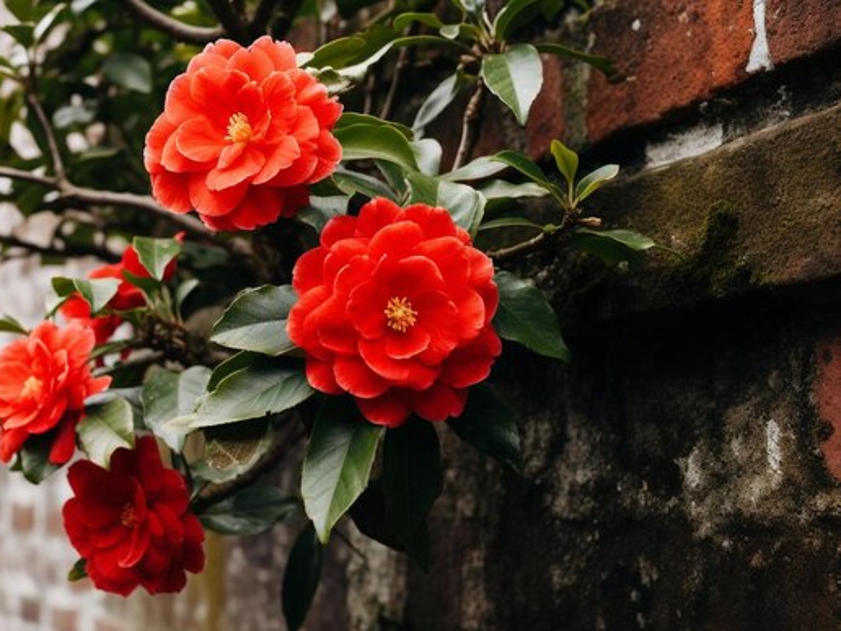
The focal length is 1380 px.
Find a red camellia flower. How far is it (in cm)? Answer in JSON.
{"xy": [396, 312], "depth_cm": 58.4}
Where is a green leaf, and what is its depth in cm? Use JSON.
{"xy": [338, 462], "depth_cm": 60.5}
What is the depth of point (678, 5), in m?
0.673
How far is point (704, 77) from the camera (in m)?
0.660
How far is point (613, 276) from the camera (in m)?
0.685
